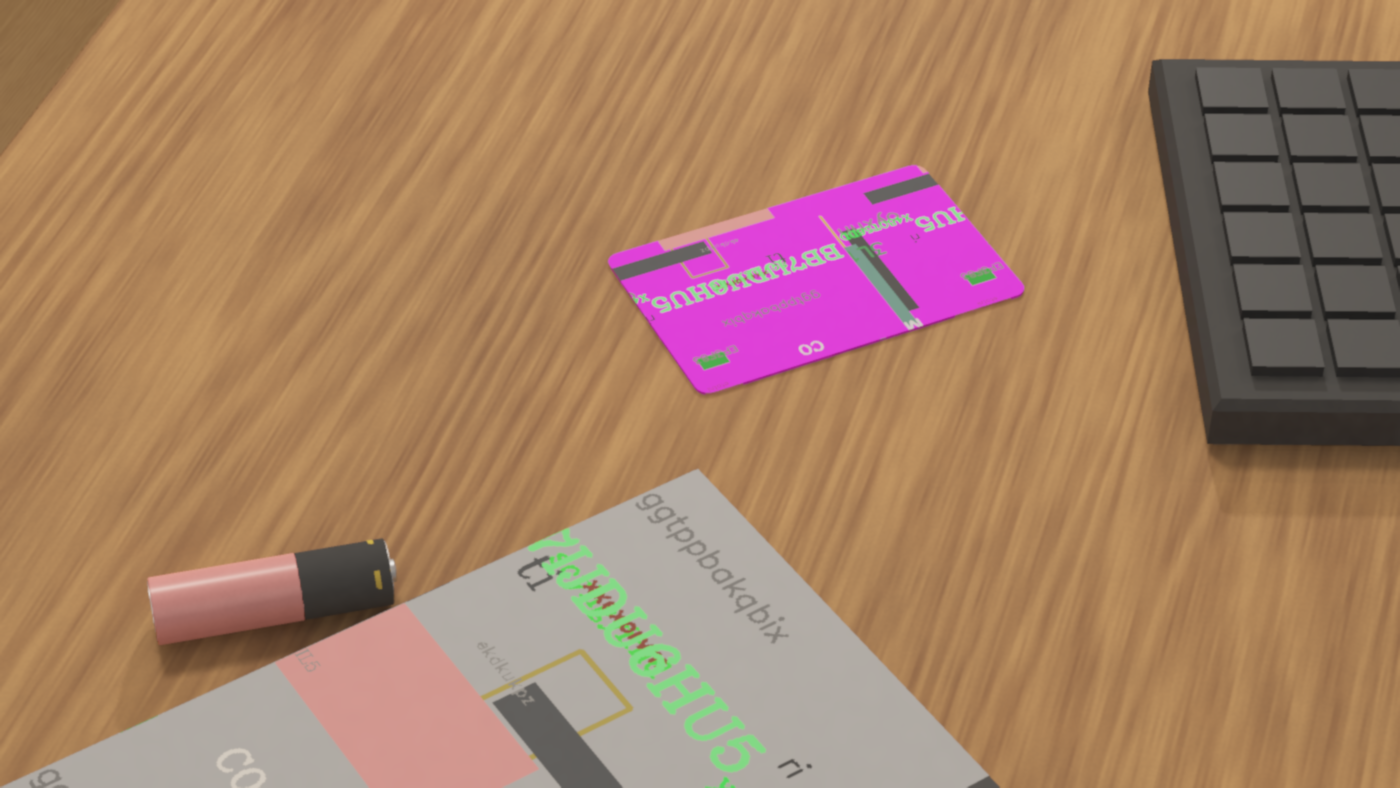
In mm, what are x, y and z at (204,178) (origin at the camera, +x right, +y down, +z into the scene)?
(-122, -53, 752)

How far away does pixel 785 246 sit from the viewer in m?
0.734

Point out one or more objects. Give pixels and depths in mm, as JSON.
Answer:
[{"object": "battery", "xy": [272, 591], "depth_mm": 633}]

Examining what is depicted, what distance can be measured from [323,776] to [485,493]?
0.367ft

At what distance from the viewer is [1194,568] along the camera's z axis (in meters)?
0.657

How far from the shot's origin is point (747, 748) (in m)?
0.581

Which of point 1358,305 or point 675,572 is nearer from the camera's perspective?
point 675,572

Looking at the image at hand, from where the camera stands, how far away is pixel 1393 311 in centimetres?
69.3

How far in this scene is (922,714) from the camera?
587 mm

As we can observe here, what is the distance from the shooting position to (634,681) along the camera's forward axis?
0.593 m

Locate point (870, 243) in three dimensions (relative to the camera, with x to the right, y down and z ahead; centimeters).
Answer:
(4.1, -3.6, 73.5)

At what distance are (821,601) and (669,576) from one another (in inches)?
1.22

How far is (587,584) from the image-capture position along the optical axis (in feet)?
2.008

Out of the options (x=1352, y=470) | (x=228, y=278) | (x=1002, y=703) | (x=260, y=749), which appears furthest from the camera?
(x=228, y=278)

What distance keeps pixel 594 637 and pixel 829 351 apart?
5.11 inches

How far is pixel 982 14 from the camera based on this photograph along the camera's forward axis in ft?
2.644

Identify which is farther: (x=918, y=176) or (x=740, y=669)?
(x=918, y=176)

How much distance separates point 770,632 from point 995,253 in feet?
0.535
